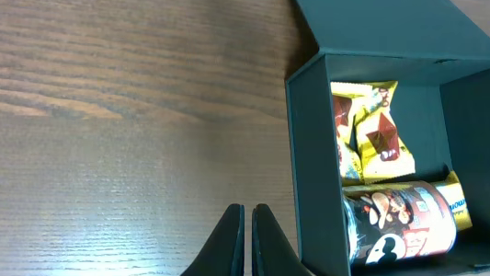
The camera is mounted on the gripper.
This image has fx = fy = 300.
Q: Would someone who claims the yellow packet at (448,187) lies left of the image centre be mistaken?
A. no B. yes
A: B. yes
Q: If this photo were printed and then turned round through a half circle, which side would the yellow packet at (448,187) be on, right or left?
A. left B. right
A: A. left
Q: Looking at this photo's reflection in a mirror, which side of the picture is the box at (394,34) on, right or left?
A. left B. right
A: A. left
